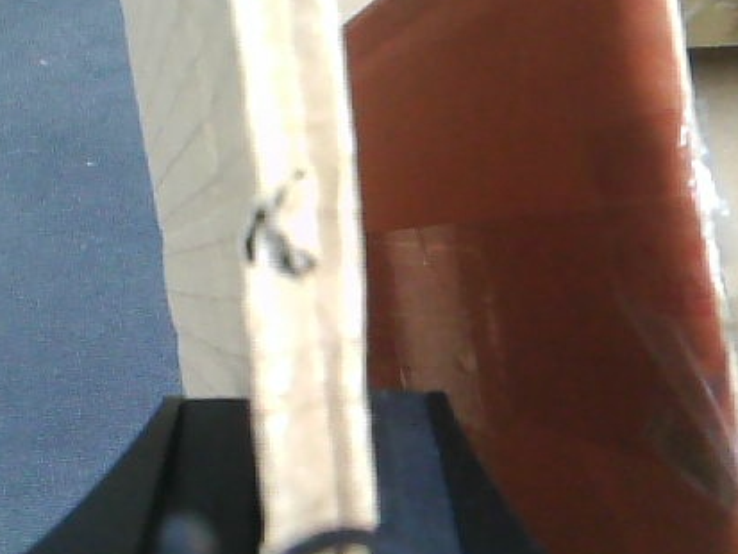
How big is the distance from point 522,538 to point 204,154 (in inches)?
2.33

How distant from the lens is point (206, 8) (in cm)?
9.0

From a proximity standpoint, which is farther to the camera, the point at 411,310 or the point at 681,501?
the point at 411,310

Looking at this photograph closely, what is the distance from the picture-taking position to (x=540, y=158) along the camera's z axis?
141 mm

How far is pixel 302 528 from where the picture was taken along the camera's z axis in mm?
76

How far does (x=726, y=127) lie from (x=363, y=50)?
6.23 inches

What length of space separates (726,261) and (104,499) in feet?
0.841

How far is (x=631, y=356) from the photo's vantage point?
0.131m

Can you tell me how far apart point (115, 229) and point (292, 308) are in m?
0.540

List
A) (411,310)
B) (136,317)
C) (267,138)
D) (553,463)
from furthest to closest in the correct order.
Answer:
(136,317), (411,310), (553,463), (267,138)

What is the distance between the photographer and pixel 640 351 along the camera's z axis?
0.129 metres

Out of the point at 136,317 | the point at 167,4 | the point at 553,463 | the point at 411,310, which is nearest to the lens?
the point at 167,4

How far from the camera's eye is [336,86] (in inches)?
3.01

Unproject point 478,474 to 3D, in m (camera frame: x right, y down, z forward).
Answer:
(0.011, 0.019, 0.091)

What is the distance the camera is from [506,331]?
16.5 centimetres

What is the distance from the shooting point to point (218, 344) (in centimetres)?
13.3

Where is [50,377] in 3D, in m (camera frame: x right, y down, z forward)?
(-0.193, 0.062, 0.530)

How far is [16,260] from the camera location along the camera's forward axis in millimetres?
589

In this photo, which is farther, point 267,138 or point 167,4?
point 167,4

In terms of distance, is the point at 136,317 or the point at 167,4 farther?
the point at 136,317

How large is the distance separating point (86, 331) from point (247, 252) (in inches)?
19.69

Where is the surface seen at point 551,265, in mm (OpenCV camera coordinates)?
(29, -2, 145)

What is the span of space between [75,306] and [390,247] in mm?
403
